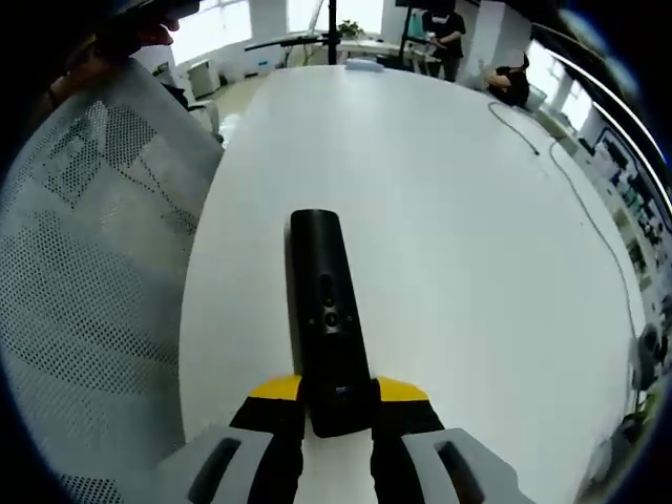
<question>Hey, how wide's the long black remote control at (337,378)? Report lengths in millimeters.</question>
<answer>About 35 mm.</answer>
